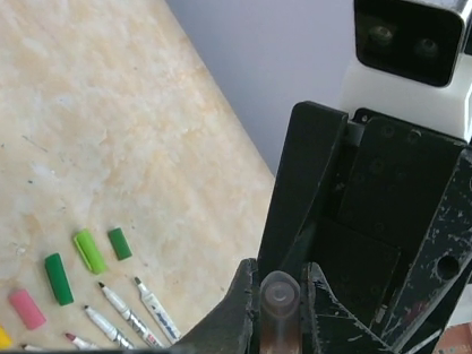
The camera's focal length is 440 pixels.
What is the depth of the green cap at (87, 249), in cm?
39.2
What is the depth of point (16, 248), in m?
0.342
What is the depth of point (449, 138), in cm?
17.0
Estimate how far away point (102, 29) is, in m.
0.520
